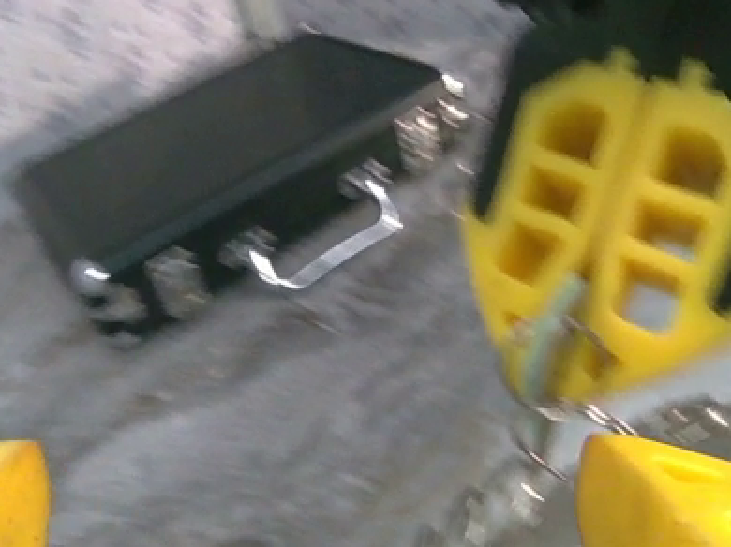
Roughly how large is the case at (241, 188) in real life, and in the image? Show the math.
Real size ≈ 29.6 cm
Edges: (64, 277), (456, 81)
Apparent size = √((456 − 64)² + (277 − 81)²) = 438 px
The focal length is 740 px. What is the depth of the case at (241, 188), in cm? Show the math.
Depth = focal length × real size ÷ apparent size = 740 × 29.6 ÷ 438 = 50.0 cm
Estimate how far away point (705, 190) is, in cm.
12.9
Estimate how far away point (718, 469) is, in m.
0.078
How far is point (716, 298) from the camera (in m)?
0.117
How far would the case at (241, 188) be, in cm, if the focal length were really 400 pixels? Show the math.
Depth = focal length × real size ÷ apparent size = 400 × 29.6 ÷ 438 = 27.0 cm
